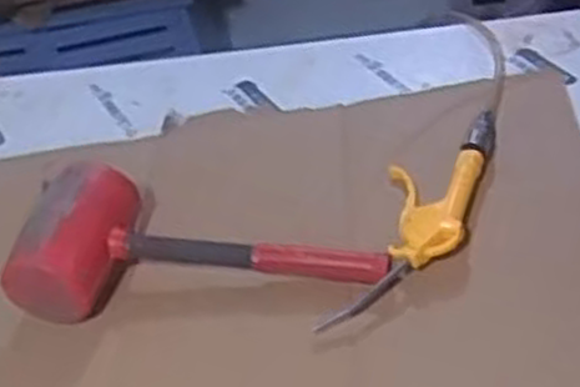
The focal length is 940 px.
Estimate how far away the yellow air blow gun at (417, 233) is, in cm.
78.9
